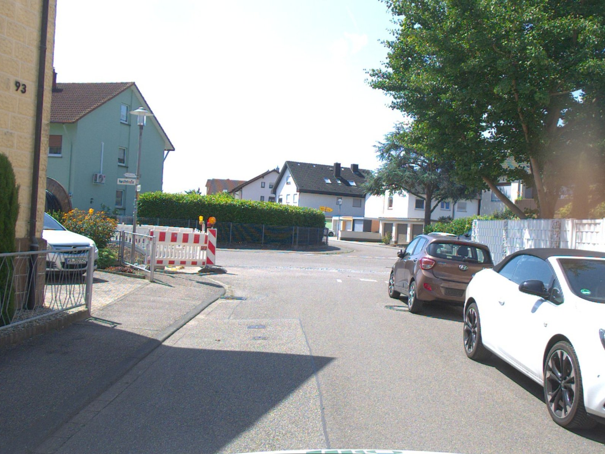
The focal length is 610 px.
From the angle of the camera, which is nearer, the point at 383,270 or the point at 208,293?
the point at 208,293

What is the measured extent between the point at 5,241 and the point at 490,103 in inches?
448

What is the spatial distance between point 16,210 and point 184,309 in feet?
10.4

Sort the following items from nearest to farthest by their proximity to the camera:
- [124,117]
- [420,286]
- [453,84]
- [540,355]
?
[540,355], [420,286], [453,84], [124,117]

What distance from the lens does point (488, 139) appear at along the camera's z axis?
680 inches

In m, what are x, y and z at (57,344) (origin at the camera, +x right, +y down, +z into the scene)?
(-2.78, 1.27, 7.03)

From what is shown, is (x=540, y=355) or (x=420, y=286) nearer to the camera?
(x=540, y=355)

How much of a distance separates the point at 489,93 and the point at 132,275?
9508 mm

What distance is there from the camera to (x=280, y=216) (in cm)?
3557

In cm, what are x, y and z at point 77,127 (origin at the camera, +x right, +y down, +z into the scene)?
(-1342, -567, 3680)

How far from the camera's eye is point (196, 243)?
18145 millimetres

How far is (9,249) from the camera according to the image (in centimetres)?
733

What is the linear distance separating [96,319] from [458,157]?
35.5 ft

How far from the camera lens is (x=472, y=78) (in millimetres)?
14122

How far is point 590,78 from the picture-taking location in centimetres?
1295

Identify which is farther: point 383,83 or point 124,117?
point 124,117

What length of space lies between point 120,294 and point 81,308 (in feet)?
6.83

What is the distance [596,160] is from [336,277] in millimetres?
7904

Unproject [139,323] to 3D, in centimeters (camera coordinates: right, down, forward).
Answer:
(-230, 130, 870)

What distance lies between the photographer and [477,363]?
738cm

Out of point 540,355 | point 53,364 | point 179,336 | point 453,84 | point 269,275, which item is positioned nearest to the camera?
point 540,355

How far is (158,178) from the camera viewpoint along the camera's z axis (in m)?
45.7

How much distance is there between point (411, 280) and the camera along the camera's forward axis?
39.3 feet
